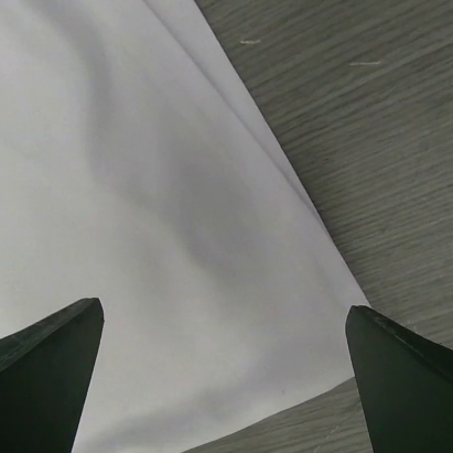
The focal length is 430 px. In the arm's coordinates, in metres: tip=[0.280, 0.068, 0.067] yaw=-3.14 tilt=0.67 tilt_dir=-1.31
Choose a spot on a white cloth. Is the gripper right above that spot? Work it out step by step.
White cloth: pixel (75, 149)
Going straight down, the gripper lands at: (247, 277)
Offset right in the picture ~ -0.080 m
Offset up in the picture ~ 0.057 m
Picture right, in the arm's axes = (cos(yaw), sin(yaw)) = (cos(-3.14), sin(-3.14)) = (-1.000, -0.002)
Picture up, in the arm's axes = (-sin(yaw), cos(yaw)) = (0.002, -1.000)
Move = offset right * picture right + offset up * picture up = -0.080 * (-1.000, -0.002) + 0.057 * (0.002, -1.000) = (0.080, -0.057) m
Goal = tip + move = (0.280, 0.068) + (0.080, -0.057) = (0.360, 0.011) m
Distance to move = sqrt(0.080**2 + (-0.057)**2) = 0.098 m
Lined up (within 0.02 m)? 0.098 >= 0.02, so no
